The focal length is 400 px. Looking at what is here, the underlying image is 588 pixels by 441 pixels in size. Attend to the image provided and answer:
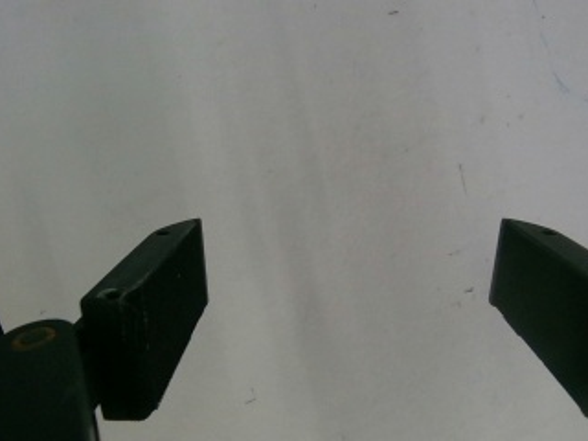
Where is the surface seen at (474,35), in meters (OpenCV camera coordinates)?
(0.093, -0.095, 0.201)

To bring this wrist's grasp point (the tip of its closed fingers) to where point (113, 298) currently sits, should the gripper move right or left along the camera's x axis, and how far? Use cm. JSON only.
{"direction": "left", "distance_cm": 4.3}

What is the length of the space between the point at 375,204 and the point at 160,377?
14.7cm

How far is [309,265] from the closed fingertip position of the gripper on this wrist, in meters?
0.091

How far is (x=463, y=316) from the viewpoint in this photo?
208mm

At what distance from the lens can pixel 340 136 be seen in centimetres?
19.9

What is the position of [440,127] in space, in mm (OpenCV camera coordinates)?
(75, -48, 202)

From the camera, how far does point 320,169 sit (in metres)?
0.199

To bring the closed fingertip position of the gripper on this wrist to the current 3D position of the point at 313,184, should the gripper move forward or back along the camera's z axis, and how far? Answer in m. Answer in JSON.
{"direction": "forward", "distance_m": 0.087}

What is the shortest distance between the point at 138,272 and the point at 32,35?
0.567ft

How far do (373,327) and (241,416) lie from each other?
8.0 cm

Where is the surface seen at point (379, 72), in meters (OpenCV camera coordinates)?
(0.043, -0.074, 0.198)

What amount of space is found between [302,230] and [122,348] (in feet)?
0.451

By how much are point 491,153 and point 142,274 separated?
191 mm

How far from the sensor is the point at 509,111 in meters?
0.204

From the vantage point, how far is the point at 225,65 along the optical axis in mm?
193

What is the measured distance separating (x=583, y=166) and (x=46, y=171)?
0.273 m

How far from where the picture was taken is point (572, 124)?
0.678ft

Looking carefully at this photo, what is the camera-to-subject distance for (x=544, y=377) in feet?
0.699

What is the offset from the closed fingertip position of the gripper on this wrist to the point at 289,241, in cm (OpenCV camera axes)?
(-1.6, 0.4, 8.8)

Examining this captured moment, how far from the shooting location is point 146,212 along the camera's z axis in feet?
0.637

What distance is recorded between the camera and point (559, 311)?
7.8 centimetres
